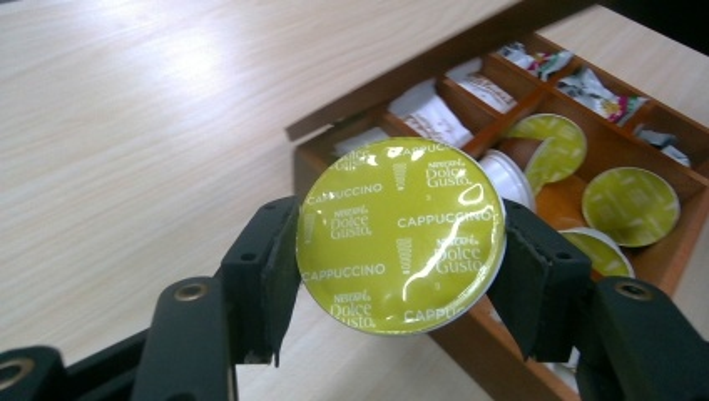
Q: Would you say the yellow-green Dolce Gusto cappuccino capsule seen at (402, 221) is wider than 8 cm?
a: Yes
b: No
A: b
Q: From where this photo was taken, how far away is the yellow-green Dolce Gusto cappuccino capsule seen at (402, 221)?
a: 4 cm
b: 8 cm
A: b
